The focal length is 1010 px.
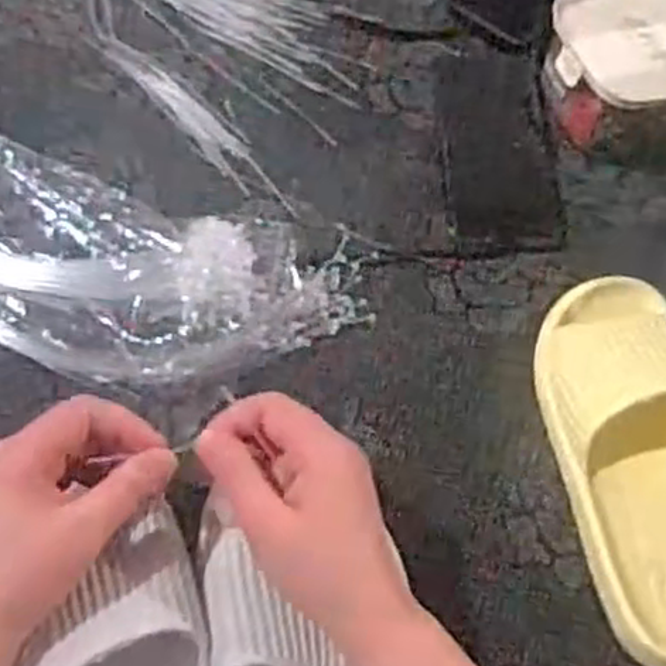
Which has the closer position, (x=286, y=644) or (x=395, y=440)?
(x=286, y=644)

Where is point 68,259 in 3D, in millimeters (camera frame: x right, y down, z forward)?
(-160, -44, 612)

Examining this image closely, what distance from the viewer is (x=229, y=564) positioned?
498 mm

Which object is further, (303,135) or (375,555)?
(303,135)

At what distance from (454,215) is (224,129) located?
0.168 metres

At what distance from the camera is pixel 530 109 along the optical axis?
2.409 feet

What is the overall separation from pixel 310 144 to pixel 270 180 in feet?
0.145

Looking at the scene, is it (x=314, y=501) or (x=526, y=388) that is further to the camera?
(x=526, y=388)

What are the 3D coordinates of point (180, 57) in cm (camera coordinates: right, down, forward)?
(-10.9, -19.5, 72.5)

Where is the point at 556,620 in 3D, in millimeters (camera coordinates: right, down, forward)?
(125, 161, 561)

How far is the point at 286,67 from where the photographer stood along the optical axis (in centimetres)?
73.3

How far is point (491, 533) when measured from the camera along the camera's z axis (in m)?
0.575

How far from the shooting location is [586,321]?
636 millimetres

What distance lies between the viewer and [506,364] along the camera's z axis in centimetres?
63.2

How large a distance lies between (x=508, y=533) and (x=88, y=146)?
372 millimetres

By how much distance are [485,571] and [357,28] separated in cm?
41.5

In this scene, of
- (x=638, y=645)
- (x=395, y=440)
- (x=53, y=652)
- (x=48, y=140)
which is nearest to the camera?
(x=53, y=652)

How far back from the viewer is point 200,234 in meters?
0.630

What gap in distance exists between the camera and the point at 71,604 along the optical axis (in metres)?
0.469

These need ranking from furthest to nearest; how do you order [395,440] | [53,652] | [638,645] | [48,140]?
1. [48,140]
2. [395,440]
3. [638,645]
4. [53,652]

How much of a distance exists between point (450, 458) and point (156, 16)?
1.272 ft

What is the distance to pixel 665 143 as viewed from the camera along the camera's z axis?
27.65 inches

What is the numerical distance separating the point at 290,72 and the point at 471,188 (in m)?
0.157
